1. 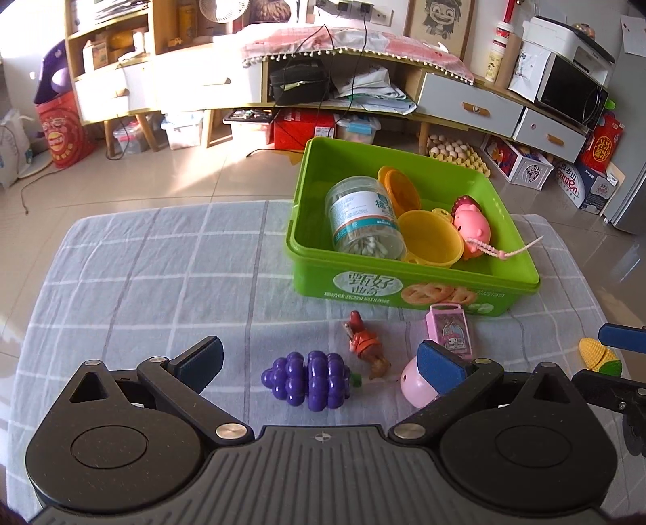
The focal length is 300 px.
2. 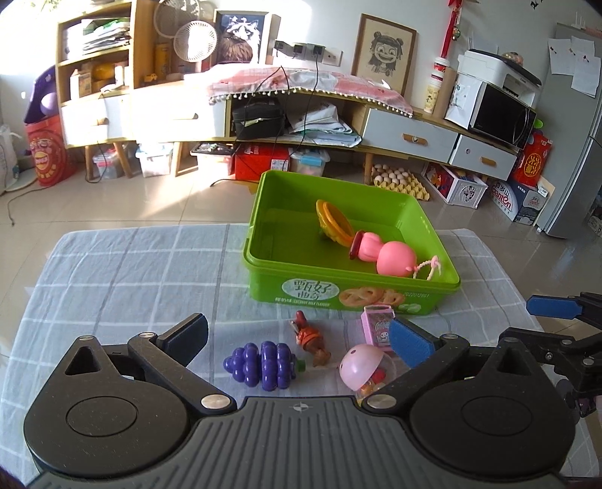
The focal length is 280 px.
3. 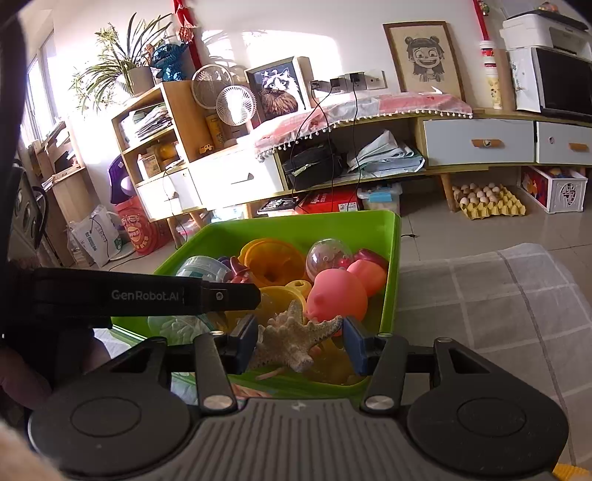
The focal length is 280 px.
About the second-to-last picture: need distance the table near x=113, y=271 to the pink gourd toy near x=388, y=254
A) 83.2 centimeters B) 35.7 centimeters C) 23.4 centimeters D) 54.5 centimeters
B)
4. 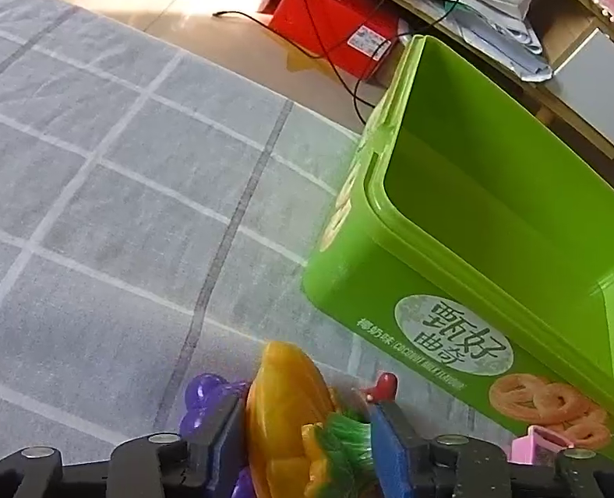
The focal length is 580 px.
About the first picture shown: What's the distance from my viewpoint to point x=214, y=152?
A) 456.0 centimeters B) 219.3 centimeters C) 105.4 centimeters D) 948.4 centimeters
C)
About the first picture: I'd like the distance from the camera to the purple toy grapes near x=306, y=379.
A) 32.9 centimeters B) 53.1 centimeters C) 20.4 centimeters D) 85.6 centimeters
C)
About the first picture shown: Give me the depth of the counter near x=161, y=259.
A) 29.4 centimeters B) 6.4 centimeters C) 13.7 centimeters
A)
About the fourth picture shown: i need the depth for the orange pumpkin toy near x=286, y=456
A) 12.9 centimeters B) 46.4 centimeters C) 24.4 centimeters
A)
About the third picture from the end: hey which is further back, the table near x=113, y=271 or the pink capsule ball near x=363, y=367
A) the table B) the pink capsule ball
A)
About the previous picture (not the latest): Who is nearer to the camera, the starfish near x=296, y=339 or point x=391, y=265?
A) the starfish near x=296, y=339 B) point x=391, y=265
A)
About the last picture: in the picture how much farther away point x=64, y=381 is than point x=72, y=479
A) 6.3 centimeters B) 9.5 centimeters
B)
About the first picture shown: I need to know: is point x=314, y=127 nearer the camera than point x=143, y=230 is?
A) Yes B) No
B)
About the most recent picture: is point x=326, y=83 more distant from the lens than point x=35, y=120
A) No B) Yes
B)
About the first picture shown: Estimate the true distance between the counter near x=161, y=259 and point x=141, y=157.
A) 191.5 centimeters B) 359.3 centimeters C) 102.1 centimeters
C)
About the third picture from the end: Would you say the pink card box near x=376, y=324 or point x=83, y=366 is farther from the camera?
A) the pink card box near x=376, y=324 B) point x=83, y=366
A)
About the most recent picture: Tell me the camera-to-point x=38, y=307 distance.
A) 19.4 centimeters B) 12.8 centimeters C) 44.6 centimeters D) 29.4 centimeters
A)
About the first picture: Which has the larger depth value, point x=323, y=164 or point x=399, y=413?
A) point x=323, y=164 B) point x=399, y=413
A)
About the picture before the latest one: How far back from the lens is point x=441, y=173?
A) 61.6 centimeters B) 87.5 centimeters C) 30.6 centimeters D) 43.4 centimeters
B)
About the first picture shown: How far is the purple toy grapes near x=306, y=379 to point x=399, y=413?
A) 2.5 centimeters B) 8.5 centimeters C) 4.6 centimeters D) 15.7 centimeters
B)
